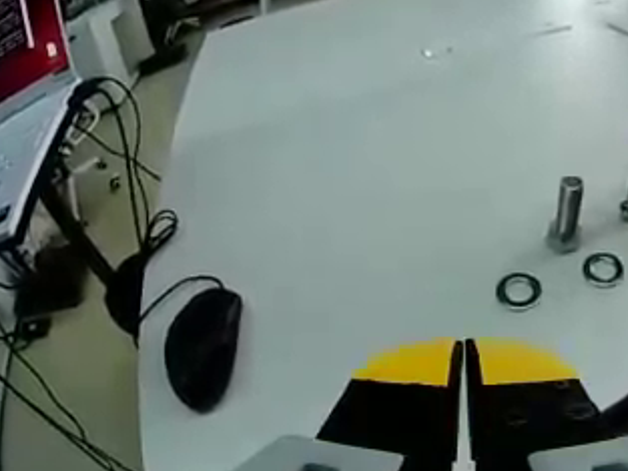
the spot at x=271, y=107 camera range (centimeters)	65.1
the spot at x=368, y=129 depth from viewpoint (centimeters)	53.0
the spot at x=316, y=245 to the spot at x=368, y=129 dist (centimeters)	19.9
distance camera to the spot at x=316, y=245 (centimeters)	41.2
